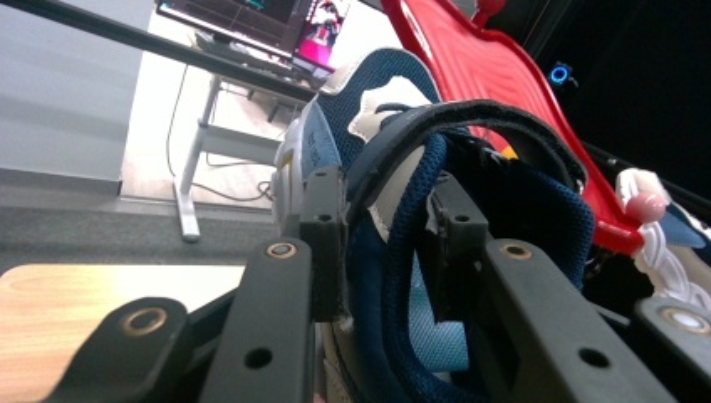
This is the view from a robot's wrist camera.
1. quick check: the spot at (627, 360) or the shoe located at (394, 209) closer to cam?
the spot at (627, 360)
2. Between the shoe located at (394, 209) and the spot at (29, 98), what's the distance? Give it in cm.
164.6 centimeters
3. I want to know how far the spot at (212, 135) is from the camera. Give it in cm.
169.5 centimeters
